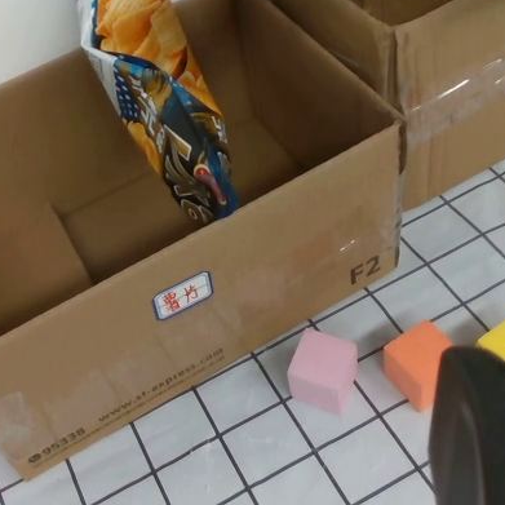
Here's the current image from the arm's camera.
Operator: Looking from the camera, where would a wedge on the orange block near 413,355 stop it from drifting sideways into the pink cube near 324,363, right or left?
(a) left
(b) right
Robot: a
Operator: If this photo were cut into a left photo and a right photo, which one, left or right, would the packet near 134,43 mostly be missing from?
(a) left
(b) right
Robot: b
Operator: Does moving the pink cube near 324,363 a short way to the left in the image take it farther from the packet near 134,43?
(a) no
(b) yes
Robot: a
Operator: In pixel coordinates with the origin at the top-left and y increasing downward, which has the larger y value: the pink cube near 324,363 or the packet near 134,43?
(a) the packet
(b) the pink cube
Robot: b
Operator: If an object sitting exactly at the photo's centre swapped places with the orange block near 413,355, which way would that object move, left or right?
(a) left
(b) right
Robot: b
